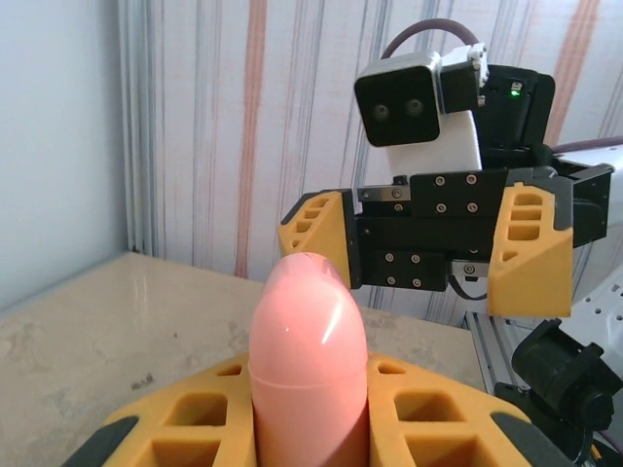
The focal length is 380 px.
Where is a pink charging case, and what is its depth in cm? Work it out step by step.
Position in the image: (308, 350)
Endpoints: (249, 361), (366, 359)
Apparent size = sqrt((366 - 249)**2 + (361 - 359)**2) = 117 px
Physical size ~ 2.0 cm
Distance from the camera = focal length * physical size / apparent size = 380 * 2.0 / 117 = 6.5 cm
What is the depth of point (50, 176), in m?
0.698
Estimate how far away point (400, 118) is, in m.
0.198
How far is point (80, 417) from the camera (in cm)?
41.2
